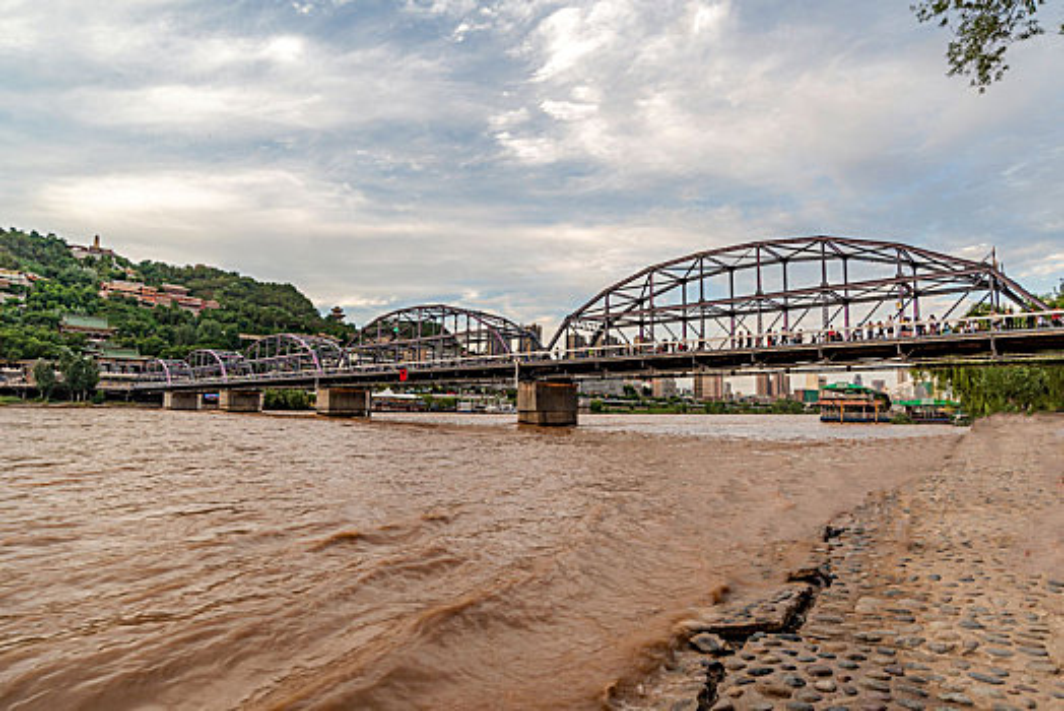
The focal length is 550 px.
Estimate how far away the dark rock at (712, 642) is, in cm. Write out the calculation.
Endpoints: (688, 641), (731, 648)
True span ≈ 39.0 cm
Span in pixels = √((731 - 688)² + (648 - 641)²) = 44 px
Depth = focal length · true span / span in pixels = 550 · 39.0 / 44 = 487.5 cm
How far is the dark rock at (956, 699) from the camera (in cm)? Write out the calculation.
Endpoints: (940, 699), (972, 700)
True span ≈ 21.7 cm
Span in pixels = √((972 - 940)² + (700 - 699)²) = 32 px
Depth = focal length · true span / span in pixels = 550 · 21.7 / 32 = 373.0 cm
